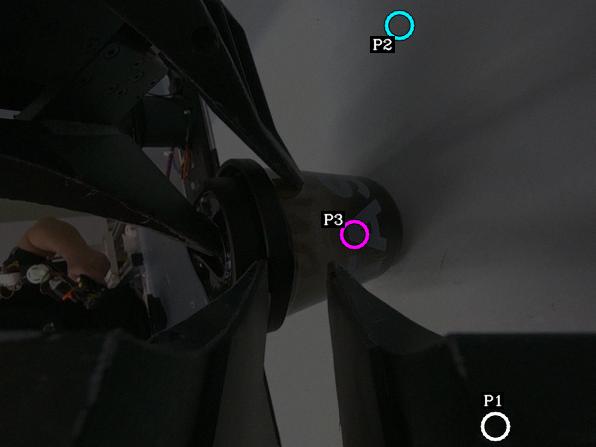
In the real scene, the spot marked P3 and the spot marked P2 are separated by 12.5 centimetres, point to point.
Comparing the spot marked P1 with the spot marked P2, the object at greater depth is the spot marked P2.
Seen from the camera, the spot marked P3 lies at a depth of 18.8 centimetres.
